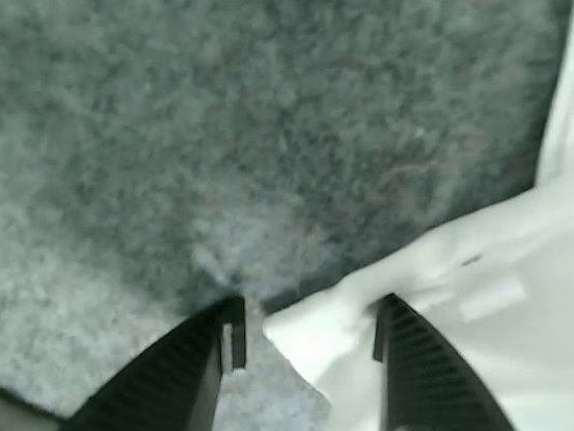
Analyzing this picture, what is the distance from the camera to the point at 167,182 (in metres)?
0.099

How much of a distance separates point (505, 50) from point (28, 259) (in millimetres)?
110

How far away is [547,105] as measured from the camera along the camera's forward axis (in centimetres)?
10.5

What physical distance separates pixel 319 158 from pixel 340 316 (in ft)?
0.144

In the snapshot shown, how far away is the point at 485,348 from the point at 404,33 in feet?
0.278

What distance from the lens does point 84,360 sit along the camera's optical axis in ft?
0.390

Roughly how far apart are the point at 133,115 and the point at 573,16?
0.089m

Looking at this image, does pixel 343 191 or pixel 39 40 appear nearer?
pixel 39 40

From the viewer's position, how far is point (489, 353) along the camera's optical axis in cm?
12.8

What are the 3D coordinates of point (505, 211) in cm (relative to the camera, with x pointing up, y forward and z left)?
(0.1, 11.4, -5.2)

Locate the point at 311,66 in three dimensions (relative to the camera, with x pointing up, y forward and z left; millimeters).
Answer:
(29, 93, -5)

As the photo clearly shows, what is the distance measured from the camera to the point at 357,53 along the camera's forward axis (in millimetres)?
93

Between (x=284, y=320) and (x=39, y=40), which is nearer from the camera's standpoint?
(x=39, y=40)

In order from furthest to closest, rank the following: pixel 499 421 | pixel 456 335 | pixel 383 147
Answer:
pixel 456 335
pixel 383 147
pixel 499 421

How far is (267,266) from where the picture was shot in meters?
0.114

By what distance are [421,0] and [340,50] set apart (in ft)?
0.056

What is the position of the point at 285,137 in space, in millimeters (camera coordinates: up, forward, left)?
(16, 99, 0)

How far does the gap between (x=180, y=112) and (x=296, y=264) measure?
4.6cm

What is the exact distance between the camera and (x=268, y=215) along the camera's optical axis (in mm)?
107

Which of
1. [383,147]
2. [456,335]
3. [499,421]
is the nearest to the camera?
[499,421]

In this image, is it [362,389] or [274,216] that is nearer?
[274,216]

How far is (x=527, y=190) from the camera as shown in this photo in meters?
0.114

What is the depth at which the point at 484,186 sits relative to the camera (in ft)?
0.368
